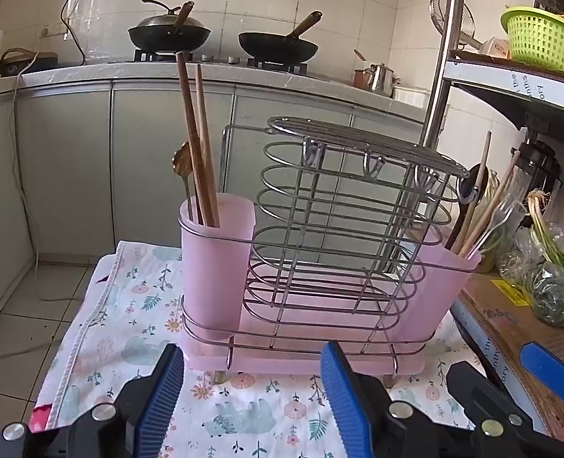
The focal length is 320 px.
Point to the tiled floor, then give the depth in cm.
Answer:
(11, 321), 76.1 cm

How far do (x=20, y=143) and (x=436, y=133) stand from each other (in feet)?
4.089

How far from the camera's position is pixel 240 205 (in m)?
0.262

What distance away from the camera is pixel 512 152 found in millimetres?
611

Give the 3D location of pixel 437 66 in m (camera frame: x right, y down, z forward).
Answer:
(0.330, -0.349, 0.560)

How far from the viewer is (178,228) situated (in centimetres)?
111.3

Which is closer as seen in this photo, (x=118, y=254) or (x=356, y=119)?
(x=118, y=254)

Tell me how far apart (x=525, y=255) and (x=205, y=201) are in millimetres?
594

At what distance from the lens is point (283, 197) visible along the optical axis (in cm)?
113.4

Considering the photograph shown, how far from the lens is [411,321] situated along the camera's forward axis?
293 mm

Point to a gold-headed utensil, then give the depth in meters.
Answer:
(181, 164), 0.231 meters

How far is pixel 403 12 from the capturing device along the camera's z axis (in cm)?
128.2

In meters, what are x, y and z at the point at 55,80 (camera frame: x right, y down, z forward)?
(-0.703, -0.510, 0.772)

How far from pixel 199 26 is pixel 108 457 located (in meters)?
1.266

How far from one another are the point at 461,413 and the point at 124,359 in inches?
14.83

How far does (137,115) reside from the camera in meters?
0.904

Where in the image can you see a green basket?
(553, 43)

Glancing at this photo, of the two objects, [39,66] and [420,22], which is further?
[420,22]

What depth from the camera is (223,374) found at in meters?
0.297

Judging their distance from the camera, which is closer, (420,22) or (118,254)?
(118,254)
